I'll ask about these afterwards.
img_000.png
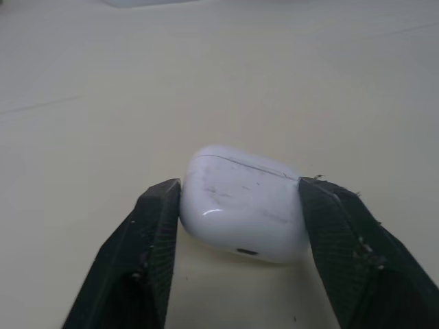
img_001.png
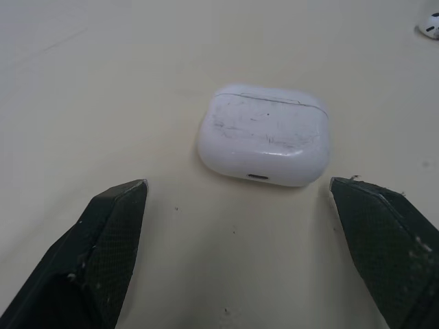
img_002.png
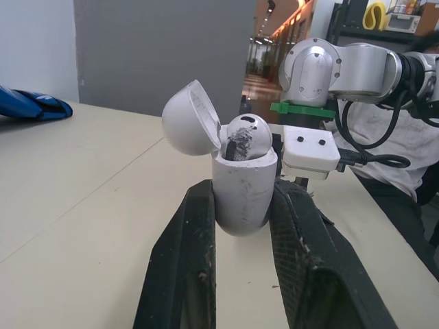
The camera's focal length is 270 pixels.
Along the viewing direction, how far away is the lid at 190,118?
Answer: Approximately 7.3cm.
